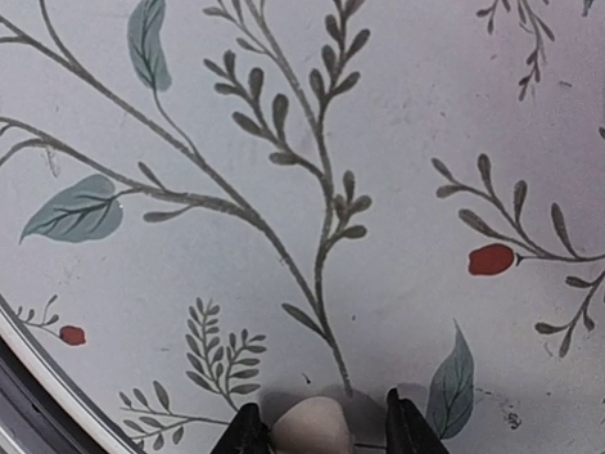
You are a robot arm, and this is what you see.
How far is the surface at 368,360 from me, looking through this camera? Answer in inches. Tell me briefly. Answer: In camera coordinates, the surface at 368,360 has a depth of 3.7 inches.
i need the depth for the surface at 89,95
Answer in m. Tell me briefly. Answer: The distance between the lens and the surface at 89,95 is 0.092 metres.
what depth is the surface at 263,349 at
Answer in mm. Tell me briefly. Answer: The surface at 263,349 appears at a camera distance of 97 millimetres.
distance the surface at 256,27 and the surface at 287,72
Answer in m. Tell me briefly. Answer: The distance of the surface at 256,27 from the surface at 287,72 is about 0.012 metres.
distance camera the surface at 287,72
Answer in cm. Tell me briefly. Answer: The surface at 287,72 sits 8.7 centimetres from the camera.
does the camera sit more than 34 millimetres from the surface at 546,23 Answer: Yes
